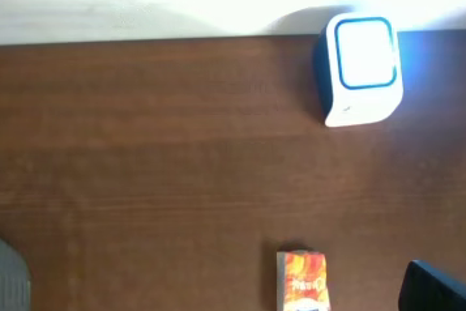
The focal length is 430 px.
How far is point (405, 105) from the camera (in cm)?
58.0
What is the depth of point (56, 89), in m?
0.560
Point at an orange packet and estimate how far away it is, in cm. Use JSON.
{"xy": [302, 265], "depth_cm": 47.1}
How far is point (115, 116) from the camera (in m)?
0.550
